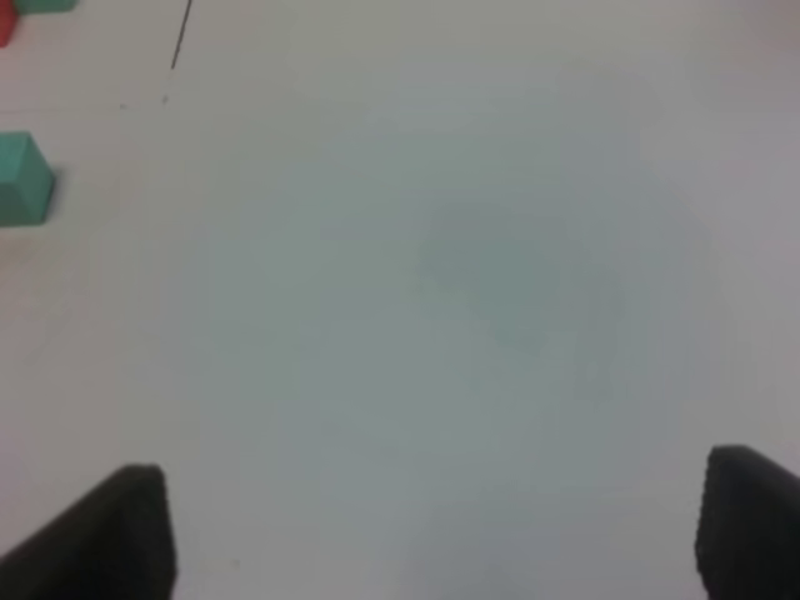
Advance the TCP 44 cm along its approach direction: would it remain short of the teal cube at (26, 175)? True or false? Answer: False
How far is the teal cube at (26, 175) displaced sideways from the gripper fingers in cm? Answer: 20.8 cm left
